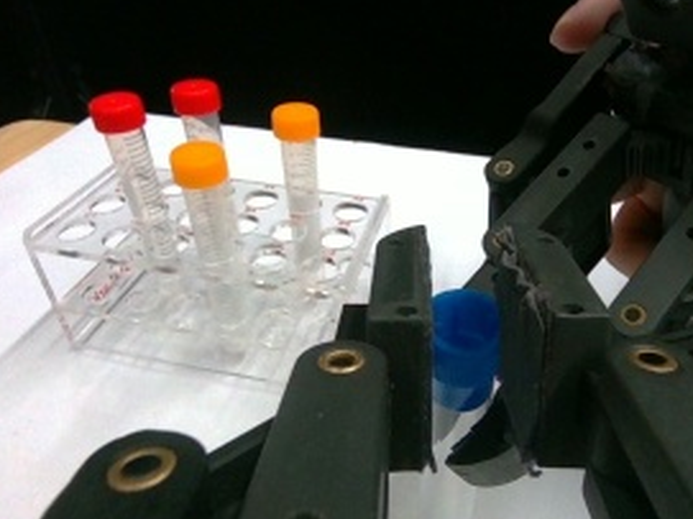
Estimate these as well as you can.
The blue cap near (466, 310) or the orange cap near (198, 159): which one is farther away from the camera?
Looks like the orange cap.

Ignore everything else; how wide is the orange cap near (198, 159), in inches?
It measures about 0.8 inches.

